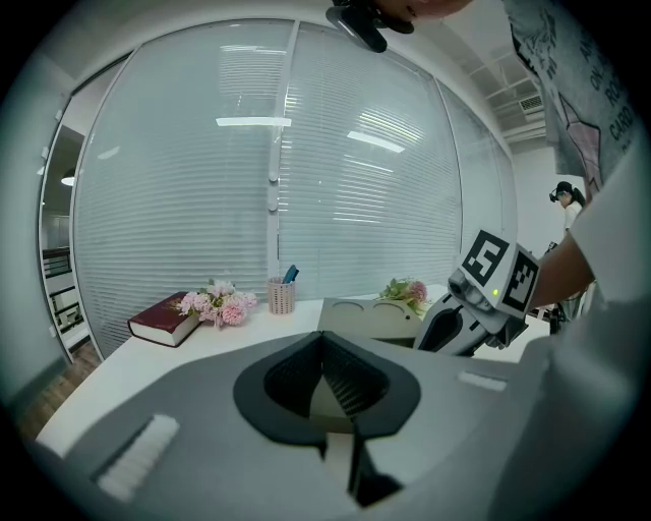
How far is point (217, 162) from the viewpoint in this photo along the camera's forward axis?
15.73 inches

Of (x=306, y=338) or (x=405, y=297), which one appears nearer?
(x=306, y=338)

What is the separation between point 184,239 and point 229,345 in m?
0.382

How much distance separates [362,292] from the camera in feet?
2.061

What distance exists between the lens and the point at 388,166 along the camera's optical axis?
58.6cm

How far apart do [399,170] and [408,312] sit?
0.609m

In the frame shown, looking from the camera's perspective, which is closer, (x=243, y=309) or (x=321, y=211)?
(x=243, y=309)

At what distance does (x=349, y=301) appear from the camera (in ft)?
1.396

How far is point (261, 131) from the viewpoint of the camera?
42.3cm

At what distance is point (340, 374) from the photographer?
0.256 ft

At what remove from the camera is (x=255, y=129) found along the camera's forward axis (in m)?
0.416

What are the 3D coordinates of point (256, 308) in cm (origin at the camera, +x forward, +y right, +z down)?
(46.1, -21.9, 16.6)

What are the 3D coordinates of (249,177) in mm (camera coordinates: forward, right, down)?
(440, -244, -262)

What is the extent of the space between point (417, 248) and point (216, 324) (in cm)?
84.0

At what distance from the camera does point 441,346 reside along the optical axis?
144 mm

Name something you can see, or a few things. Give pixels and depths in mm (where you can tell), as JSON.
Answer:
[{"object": "book", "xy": [164, 319]}, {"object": "pen cup", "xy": [282, 296], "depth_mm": 419}]

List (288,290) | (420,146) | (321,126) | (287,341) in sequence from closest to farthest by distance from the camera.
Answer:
(287,341) → (288,290) → (321,126) → (420,146)

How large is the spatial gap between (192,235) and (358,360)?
1.902 feet
